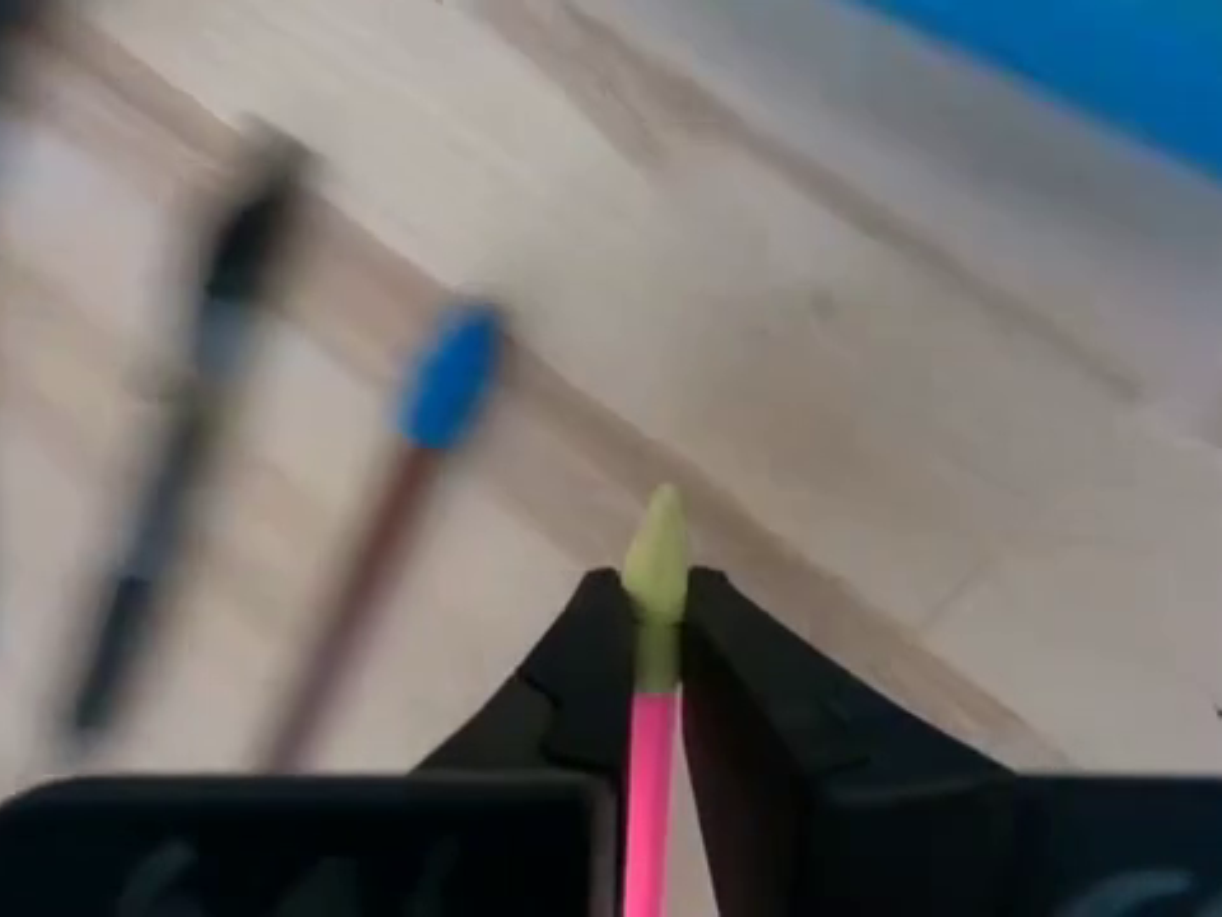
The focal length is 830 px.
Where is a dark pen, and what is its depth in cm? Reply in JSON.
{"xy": [255, 225], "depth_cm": 14.1}
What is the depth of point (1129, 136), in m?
0.101
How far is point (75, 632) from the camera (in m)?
0.173
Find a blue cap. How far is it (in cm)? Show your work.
Position in the image: (454, 378)
Opposite edges: (425, 447), (483, 303)
Size in the image = √((483 - 425)² + (447 - 303)²) = 155 px
Physical size ≈ 2.5 cm
Distance = focal length × physical size / size in the image = 830 × 2.5 / 155 = 13.4 cm
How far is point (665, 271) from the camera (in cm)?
12.3
